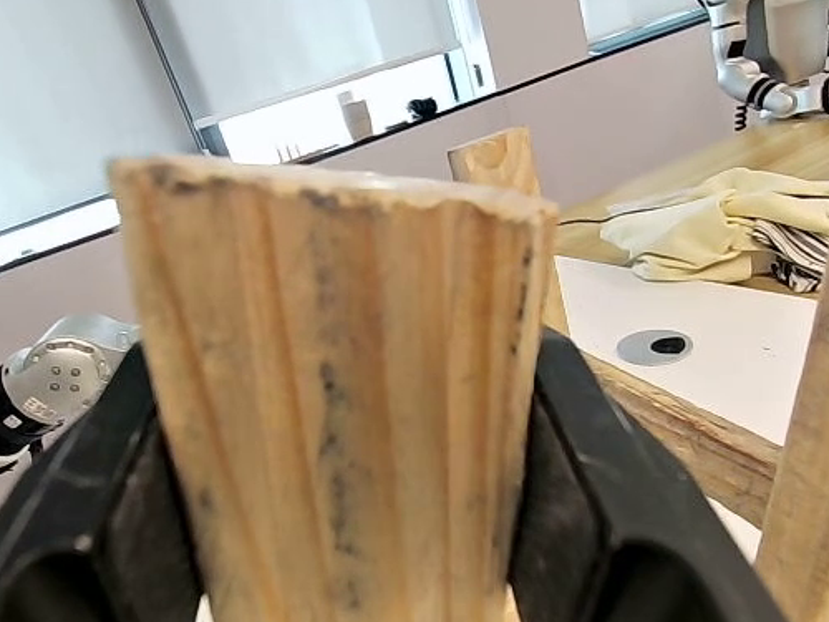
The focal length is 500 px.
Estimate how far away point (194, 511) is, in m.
0.064
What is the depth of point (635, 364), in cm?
44.7
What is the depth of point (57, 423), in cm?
34.1
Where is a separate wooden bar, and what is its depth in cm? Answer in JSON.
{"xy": [344, 322], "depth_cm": 5.8}
